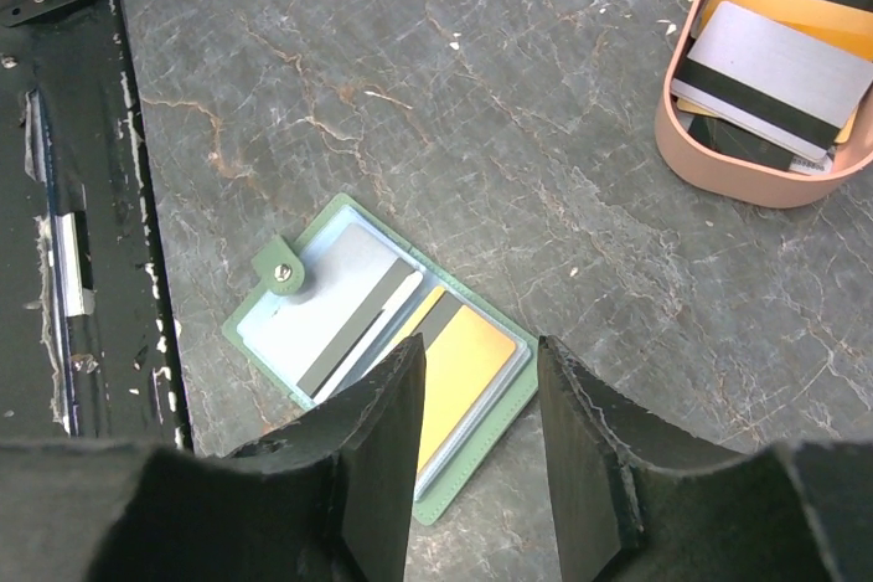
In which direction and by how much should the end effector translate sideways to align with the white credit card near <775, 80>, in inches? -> Something like 5.9 in to the right.
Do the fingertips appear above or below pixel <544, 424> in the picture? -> The fingertips appear above pixel <544, 424> in the picture.
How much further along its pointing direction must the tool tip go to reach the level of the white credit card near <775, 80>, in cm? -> 17.4 cm along the approach axis.
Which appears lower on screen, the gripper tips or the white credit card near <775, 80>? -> In the picture, the gripper tips appear lower than the white credit card near <775, 80>.
